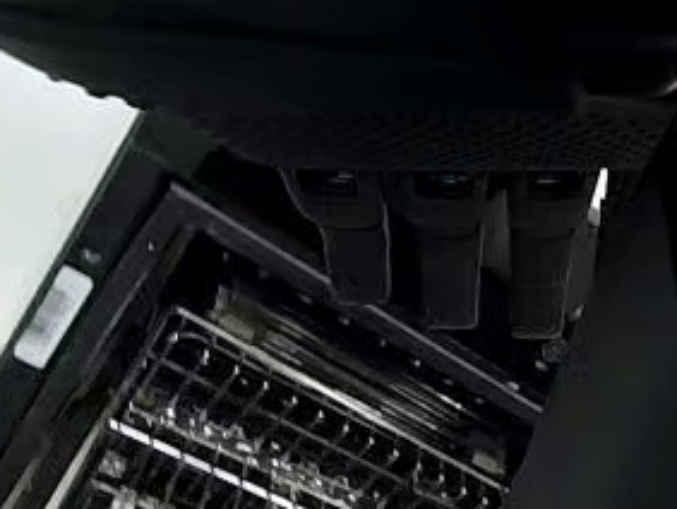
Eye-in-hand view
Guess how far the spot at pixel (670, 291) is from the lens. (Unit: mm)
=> ~59 mm.
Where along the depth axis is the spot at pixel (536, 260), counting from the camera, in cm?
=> ~14.7 cm.
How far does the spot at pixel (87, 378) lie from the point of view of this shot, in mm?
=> ~443 mm.
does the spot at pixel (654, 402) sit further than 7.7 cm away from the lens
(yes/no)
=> No.
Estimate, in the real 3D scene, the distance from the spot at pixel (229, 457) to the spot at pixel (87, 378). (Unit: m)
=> ~0.110 m.
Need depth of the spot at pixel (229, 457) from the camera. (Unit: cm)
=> ~50.3 cm.
